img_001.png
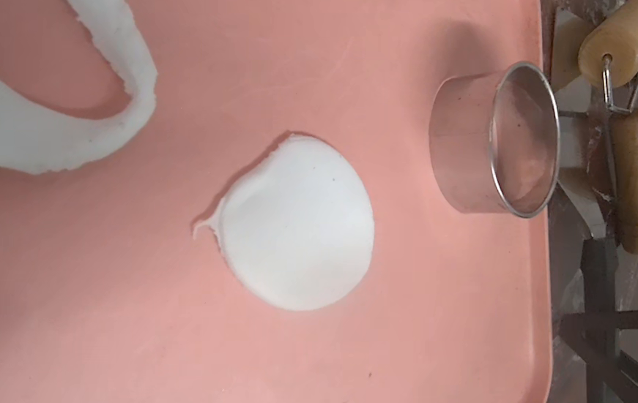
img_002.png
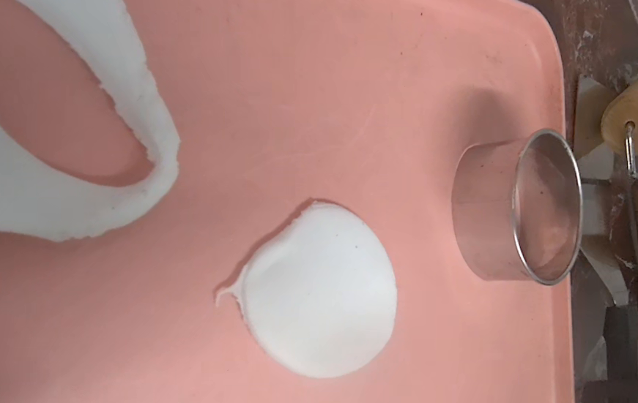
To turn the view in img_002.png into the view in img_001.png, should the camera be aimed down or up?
down
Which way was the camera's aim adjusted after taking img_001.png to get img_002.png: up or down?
up
